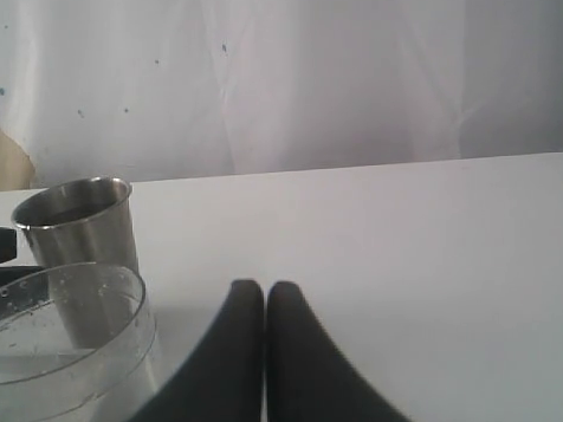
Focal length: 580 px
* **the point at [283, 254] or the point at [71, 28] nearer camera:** point at [283, 254]
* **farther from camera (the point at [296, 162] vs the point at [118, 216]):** point at [296, 162]
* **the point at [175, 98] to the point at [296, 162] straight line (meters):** 0.208
